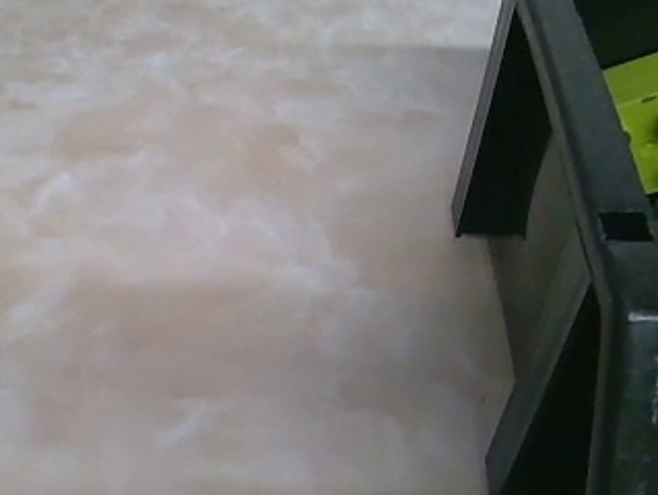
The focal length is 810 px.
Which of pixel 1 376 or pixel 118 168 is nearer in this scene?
pixel 1 376

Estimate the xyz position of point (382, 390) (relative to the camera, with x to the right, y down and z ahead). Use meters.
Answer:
(0.013, 0.036, 0.206)

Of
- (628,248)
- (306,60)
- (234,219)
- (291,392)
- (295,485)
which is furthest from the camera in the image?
(306,60)

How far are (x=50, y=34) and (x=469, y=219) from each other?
0.650 feet

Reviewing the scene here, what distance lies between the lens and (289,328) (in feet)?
0.720

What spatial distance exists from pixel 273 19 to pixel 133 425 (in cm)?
21.2

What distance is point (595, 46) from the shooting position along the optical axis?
0.789 ft

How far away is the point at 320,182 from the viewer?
0.270 meters

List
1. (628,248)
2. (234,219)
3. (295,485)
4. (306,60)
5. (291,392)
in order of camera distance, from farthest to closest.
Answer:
(306,60)
(234,219)
(291,392)
(295,485)
(628,248)

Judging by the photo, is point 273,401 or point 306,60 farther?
point 306,60

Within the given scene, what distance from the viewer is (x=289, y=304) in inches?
8.92

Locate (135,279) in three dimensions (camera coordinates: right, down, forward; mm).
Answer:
(-56, 9, 230)

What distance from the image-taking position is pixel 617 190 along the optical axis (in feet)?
0.470

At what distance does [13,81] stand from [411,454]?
0.215m

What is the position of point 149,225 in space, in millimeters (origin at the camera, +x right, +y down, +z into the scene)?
(-55, -7, 248)

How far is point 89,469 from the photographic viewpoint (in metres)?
0.181

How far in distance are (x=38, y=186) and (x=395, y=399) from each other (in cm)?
13.7

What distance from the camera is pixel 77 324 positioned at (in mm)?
215

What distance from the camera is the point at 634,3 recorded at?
23.4 centimetres

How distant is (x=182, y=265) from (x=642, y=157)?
12.9 centimetres

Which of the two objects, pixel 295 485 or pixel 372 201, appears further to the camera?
pixel 372 201

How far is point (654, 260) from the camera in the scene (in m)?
0.132

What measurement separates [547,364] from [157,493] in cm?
8.8
